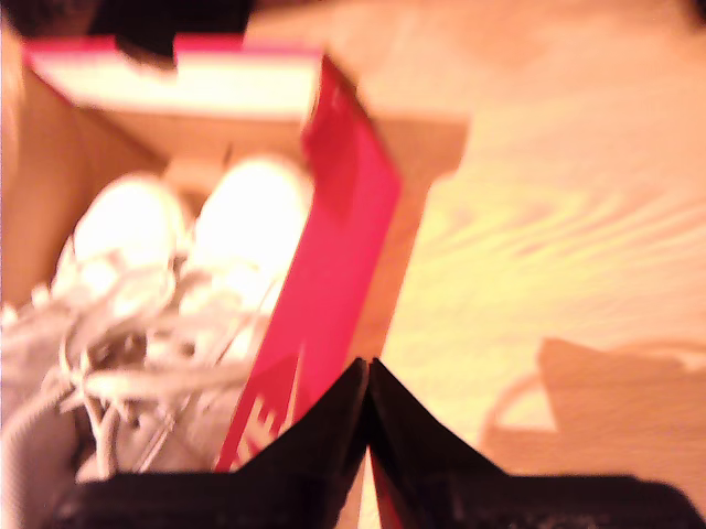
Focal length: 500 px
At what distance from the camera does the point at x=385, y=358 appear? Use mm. 260mm
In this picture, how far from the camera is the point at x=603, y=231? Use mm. 246mm
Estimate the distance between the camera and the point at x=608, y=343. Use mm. 226mm
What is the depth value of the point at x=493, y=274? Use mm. 257mm
